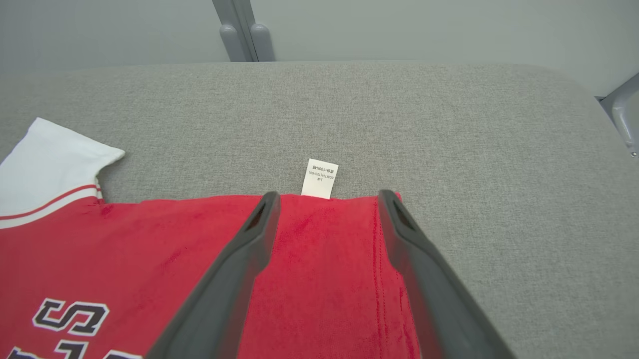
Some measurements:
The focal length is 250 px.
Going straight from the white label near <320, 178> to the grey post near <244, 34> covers 48.5cm.
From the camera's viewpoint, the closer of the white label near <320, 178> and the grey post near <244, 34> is the white label.
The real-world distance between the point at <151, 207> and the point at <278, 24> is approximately 46.9cm.
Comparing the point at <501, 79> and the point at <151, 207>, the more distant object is the point at <501, 79>.
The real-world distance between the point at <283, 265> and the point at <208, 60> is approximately 59.5cm.
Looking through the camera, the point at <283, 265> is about 18.9cm away.
